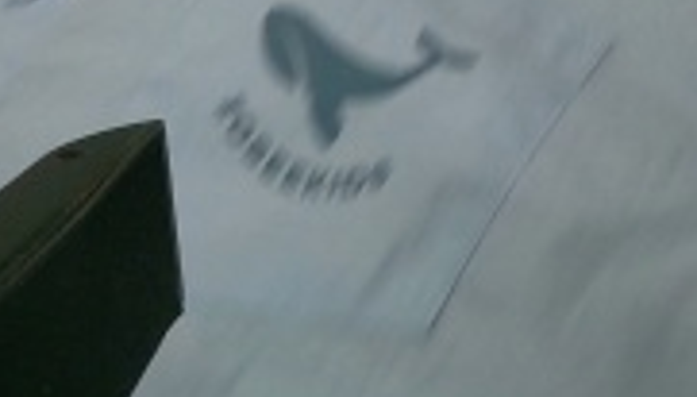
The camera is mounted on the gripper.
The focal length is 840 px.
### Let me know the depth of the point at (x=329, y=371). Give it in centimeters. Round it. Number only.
17

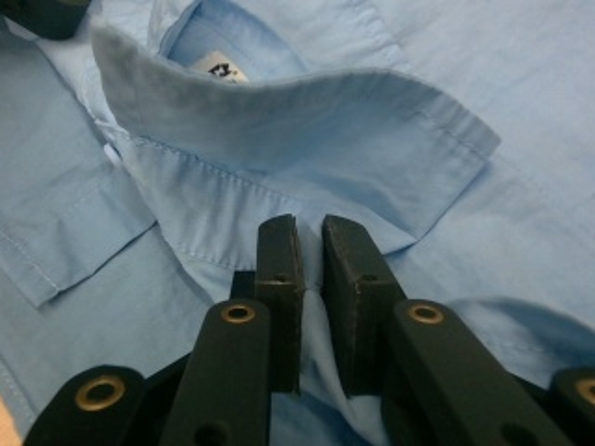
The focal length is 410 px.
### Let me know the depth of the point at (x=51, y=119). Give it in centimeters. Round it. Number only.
13

